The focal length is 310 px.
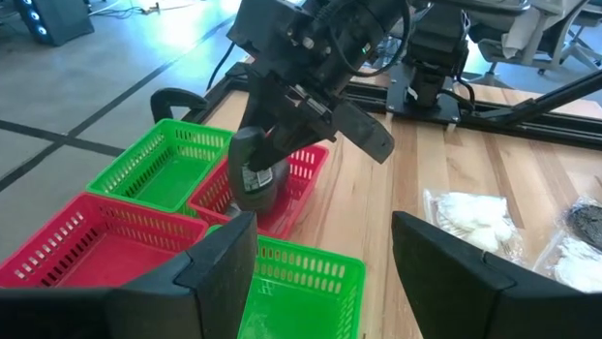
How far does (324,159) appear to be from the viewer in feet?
1.270

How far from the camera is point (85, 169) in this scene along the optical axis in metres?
1.664

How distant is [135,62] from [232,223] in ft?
10.040

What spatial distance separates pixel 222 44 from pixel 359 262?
3111 millimetres

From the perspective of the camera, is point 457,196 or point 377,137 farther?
point 457,196

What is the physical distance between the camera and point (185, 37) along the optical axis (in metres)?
3.086

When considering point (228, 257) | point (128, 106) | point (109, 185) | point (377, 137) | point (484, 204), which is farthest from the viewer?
point (128, 106)

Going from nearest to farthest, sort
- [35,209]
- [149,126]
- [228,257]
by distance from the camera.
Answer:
[228,257] → [35,209] → [149,126]

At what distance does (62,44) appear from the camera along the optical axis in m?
2.904

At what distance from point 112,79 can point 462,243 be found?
286.4 centimetres

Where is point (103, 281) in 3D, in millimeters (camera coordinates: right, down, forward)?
(-203, 114, 316)

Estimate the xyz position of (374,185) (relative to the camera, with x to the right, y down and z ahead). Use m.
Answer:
(0.102, 0.022, 0.439)

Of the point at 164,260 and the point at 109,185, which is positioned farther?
the point at 109,185

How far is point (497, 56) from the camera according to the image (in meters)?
1.837

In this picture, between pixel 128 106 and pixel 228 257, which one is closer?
pixel 228 257

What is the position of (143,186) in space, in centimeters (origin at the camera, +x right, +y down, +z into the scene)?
(-20.8, 2.2, 41.2)

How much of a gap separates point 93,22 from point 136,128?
2.236m

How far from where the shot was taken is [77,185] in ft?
5.175

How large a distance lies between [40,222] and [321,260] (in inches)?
64.86

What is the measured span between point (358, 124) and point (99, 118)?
2.286 meters

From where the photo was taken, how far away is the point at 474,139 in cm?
52.5

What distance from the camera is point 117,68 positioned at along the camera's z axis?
101.06 inches

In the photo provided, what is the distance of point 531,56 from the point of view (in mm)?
1731
